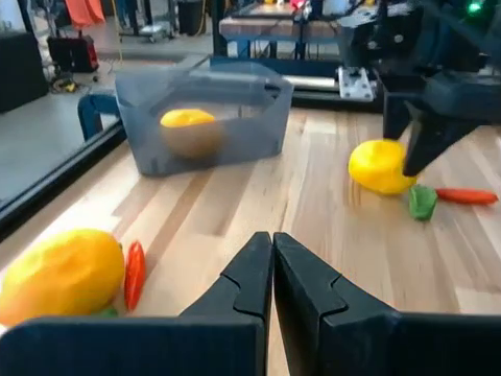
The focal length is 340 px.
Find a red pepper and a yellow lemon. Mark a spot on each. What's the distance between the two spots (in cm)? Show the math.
Red pepper: at (135, 267), depth ≈ 25.2 cm
Yellow lemon: at (191, 130), depth ≈ 36.7 cm
Difference in the image plane ≈ 12.6 cm
Depth difference = 36.7 − 25.2 = 11.5 cm
Distance = √(difference in the image plane² + depth difference²) = √(12.6² + 11.5²) = 17.1 cm
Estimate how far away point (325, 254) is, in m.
0.276
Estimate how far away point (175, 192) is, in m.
0.353
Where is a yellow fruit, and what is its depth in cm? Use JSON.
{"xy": [64, 280], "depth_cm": 20.0}
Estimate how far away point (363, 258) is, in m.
0.272
